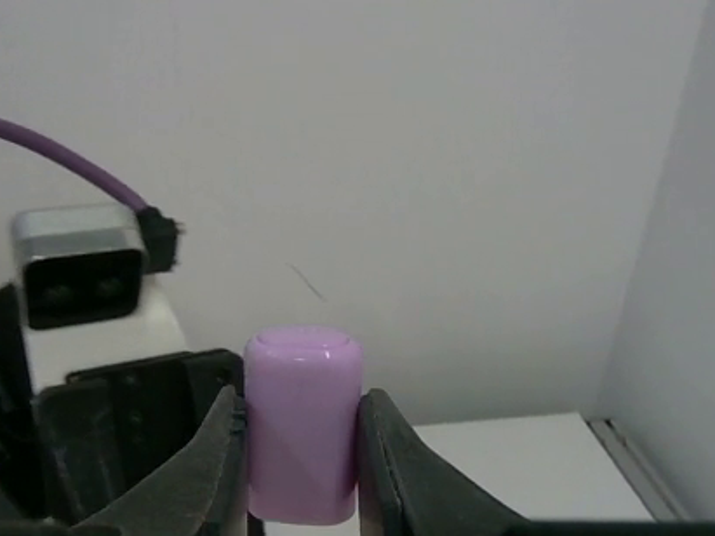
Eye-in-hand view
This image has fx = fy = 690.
Could you estimate how far the point at (670, 274) is from the camera?
A. 1555 mm B. 471 mm C. 855 mm
-> C. 855 mm
I'd like the distance from the camera to the point at (65, 446).
A. 132 mm B. 215 mm
-> B. 215 mm
Give the depth of the point at (521, 227) relative to the camera.
A. 1677 mm B. 6196 mm C. 872 mm D. 3223 mm
-> C. 872 mm
Compute the depth of the point at (505, 446) in camera coordinates.
A. 838 mm B. 292 mm C. 495 mm
-> A. 838 mm
